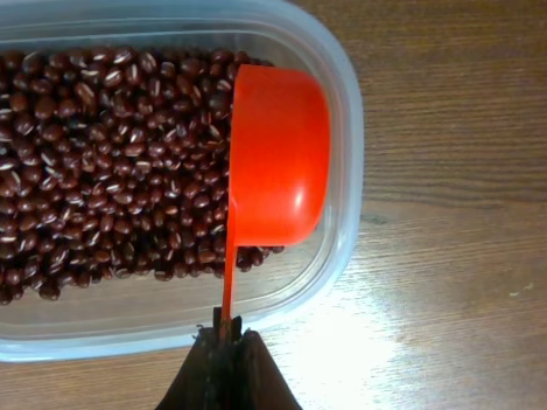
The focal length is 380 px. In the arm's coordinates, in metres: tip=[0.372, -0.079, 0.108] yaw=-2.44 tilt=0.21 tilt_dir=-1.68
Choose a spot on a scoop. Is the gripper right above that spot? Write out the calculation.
Scoop: at (279, 159)
Spot straight below the gripper: (211, 247)
Gap right in the picture ≈ 0.013 m
Gap up in the picture ≈ 0.045 m
Picture right, in the arm's axes = (cos(yaw), sin(yaw)) = (cos(-2.44), sin(-2.44)) = (-0.764, -0.645)
Picture up, in the arm's axes = (-sin(yaw), cos(yaw)) = (0.645, -0.764)
Move = gap right × picture right + gap up × picture up = 0.013 × (-0.764, -0.645) + 0.045 × (0.645, -0.764) = (0.019, -0.043) m
Target = tip + move = (0.372, -0.079) + (0.019, -0.043) = (0.391, -0.122) m
Distance to move = √(0.019² + (-0.043)²) = 0.047 m
Lined up (within 0.02 m)? 0.047 ≥ 0.02, so no
